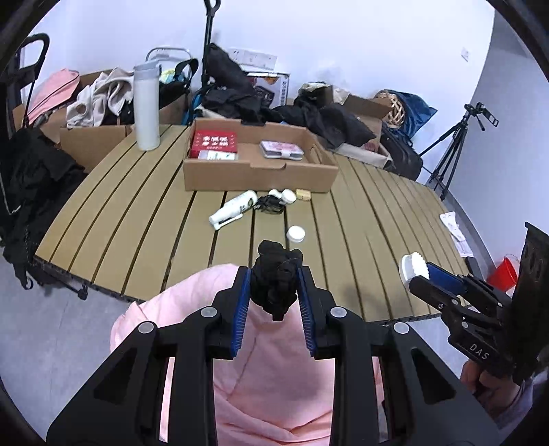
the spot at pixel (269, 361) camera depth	14.7 centimeters.
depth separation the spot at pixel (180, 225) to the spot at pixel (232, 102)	34.7 centimeters.
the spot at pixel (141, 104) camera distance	35.3 centimeters.
